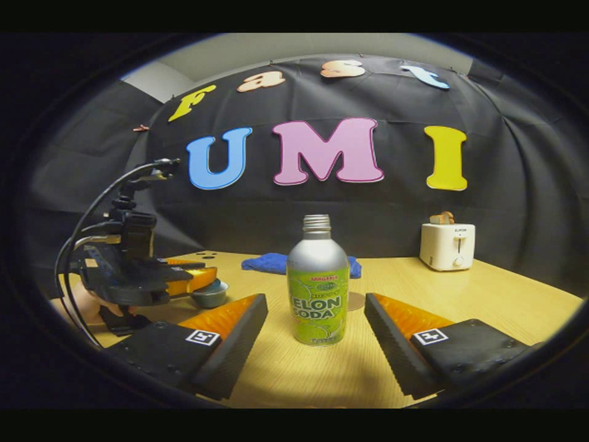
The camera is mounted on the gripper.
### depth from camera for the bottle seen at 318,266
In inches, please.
Close to 7.4 inches.

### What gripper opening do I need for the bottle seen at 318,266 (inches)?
It measures about 2.5 inches.

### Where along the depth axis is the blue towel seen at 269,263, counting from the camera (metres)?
It's about 0.581 metres away.

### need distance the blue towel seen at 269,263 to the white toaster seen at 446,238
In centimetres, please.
Around 54.4 centimetres.

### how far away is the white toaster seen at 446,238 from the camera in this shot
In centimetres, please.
That's 48.0 centimetres.

